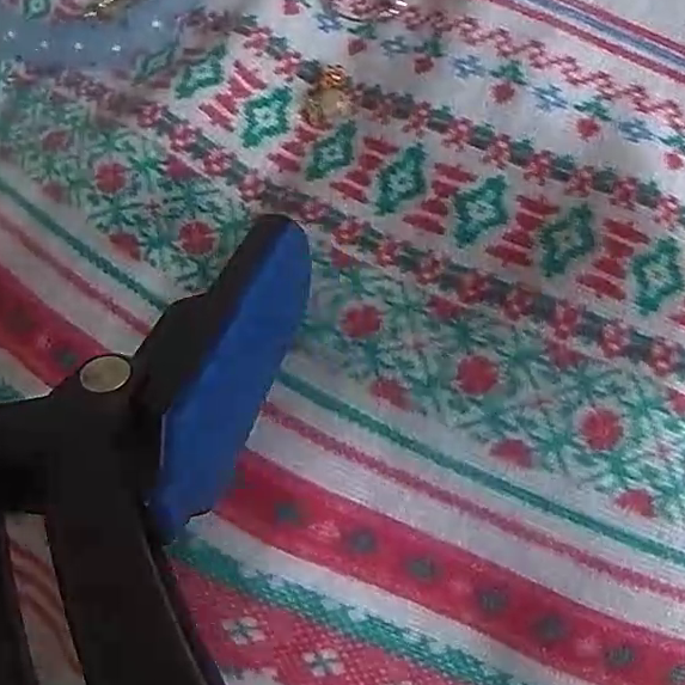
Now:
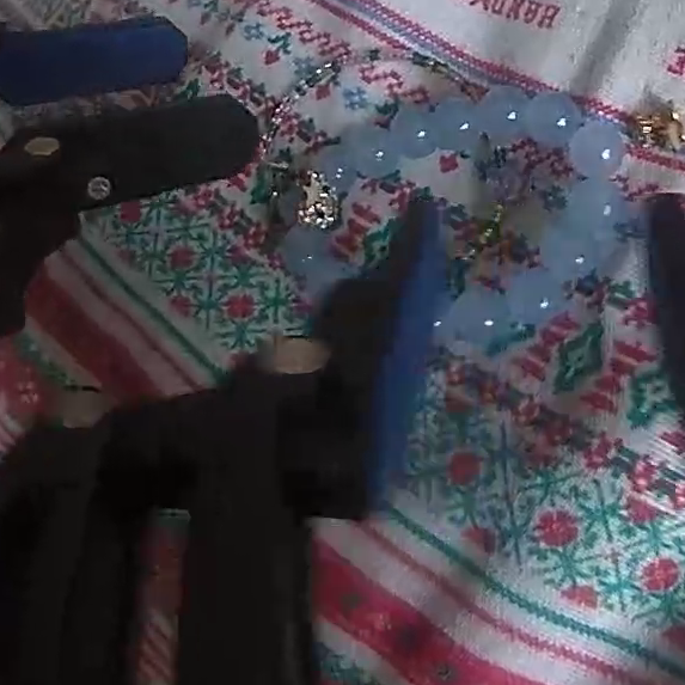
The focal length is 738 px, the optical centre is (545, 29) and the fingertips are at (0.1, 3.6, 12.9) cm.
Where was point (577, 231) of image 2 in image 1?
out of view
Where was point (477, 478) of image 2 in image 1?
[61, 146]
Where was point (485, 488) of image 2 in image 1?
[64, 151]
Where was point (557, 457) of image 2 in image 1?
[119, 122]
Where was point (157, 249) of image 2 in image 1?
out of view
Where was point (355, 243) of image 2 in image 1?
[19, 1]
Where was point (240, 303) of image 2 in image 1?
out of view
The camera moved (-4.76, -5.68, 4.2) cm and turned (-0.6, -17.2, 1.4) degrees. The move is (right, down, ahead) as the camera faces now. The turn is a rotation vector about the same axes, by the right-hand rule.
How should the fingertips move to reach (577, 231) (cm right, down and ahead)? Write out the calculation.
Same point in image 1: out of view, so can't triangulate
Estimated depth ≈ 14.6 cm
Right of the camera = (x − centre x) × depth ÷ focal length = (577 − 545) × 14.6 ÷ 738 = 0.6 cm
Down from the camera = (y − centre y) × depth ÷ focal length = (231 − 29) × 14.6 ÷ 738 = 4.0 cm
Offset = (right, down, depth) − fingertips = (0.6, 4.0, 14.6) − (0.1, 3.6, 12.9) = (0.5, 0.4, 1.7) cm
Between the fingers? no
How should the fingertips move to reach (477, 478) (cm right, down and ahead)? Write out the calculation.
Same point in image 1: (61, 146)
Lens distortion: too large to triangulate
Estimated depth ≈ 11.8 cm
Right of the camera ≈ -1.3 cm
Down from the camera ≈ 8.3 cm
Offset = (right, down, depth) − fingertips = (-1.3, 8.3, 11.8) − (0.1, 3.6, 12.9) = (-1.4, 4.7, -1.1) cm
Between the fingers? no
